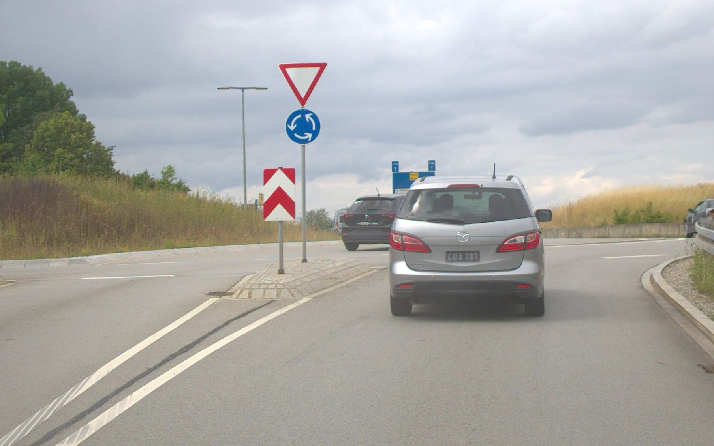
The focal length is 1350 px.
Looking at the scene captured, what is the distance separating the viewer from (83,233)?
40.4 meters

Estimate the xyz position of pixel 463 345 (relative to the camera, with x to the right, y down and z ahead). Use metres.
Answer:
(1.05, 1.20, 13.26)

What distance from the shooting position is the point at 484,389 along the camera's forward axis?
1054 cm

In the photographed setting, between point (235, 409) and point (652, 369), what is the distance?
12.9ft

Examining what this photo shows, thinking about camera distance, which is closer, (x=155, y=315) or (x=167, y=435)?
(x=167, y=435)

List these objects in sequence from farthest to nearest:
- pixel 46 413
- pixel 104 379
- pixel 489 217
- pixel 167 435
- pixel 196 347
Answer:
pixel 489 217, pixel 196 347, pixel 104 379, pixel 46 413, pixel 167 435

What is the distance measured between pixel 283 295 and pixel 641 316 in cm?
479

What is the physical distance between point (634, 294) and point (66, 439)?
12.1 m

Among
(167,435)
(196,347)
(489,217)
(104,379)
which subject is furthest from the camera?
(489,217)

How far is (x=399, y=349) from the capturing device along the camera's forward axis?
1284 cm

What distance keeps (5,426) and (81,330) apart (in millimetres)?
6032

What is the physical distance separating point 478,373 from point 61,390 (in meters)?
3.40

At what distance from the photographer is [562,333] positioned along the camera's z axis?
14.2 metres

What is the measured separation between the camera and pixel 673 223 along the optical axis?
64.9 meters

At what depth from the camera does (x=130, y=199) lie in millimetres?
44509

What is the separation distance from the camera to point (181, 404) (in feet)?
31.7

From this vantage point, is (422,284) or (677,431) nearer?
(677,431)

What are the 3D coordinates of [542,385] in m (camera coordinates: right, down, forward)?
(1.44, 1.26, 10.58)

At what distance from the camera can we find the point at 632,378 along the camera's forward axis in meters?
10.9

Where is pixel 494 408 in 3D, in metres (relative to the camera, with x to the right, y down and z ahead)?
(0.97, 1.30, 9.56)

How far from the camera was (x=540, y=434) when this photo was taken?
8.56 meters

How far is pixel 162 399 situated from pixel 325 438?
1.90 m

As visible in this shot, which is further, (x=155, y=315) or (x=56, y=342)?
(x=155, y=315)
